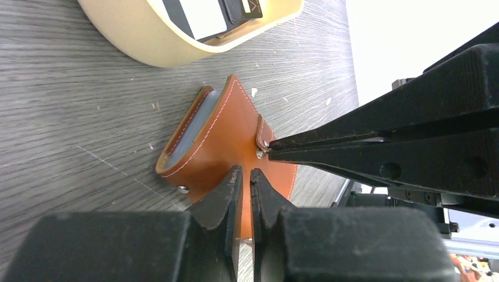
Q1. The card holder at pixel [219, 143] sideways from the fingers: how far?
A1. Left: 0.014 metres

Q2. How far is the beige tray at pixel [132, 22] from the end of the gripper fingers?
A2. 0.093 metres

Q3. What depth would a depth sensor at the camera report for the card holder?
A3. 0.138 metres

